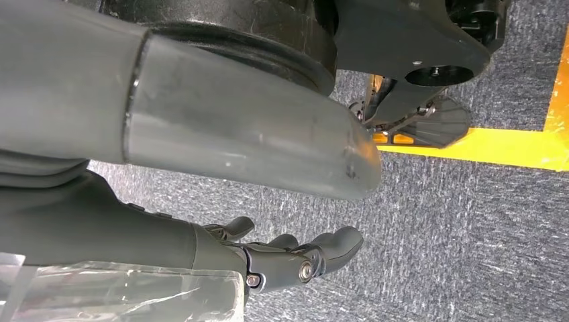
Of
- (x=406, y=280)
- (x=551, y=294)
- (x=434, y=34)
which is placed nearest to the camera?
(x=434, y=34)

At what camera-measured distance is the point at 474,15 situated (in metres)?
0.222

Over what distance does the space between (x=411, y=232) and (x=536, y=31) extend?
0.493 metres

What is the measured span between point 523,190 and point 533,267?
0.150 metres

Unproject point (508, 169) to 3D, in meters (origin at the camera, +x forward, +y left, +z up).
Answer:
(0.591, -0.465, -0.009)

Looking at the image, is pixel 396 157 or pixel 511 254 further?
pixel 396 157

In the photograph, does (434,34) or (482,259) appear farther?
(482,259)

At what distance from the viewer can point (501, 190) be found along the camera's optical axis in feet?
1.950

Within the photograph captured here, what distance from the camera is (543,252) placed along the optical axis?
549 mm

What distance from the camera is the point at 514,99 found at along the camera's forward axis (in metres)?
0.595

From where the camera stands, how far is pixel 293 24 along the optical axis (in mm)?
128

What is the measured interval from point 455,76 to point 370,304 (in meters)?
0.634

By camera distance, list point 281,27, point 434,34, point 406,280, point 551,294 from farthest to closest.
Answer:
1. point 406,280
2. point 551,294
3. point 434,34
4. point 281,27

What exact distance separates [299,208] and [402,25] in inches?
28.39

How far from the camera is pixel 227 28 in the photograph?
118mm

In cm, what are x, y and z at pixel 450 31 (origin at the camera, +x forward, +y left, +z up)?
(19.3, -11.3, 9.0)

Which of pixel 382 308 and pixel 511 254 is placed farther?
pixel 382 308

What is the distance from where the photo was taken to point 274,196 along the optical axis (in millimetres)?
921

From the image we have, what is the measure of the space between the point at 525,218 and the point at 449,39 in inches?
21.85

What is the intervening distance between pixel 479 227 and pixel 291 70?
651mm

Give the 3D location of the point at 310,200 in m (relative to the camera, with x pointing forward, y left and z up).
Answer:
(0.850, -0.079, -0.104)

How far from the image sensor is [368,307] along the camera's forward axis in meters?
0.727

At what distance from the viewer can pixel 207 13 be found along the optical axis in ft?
0.384
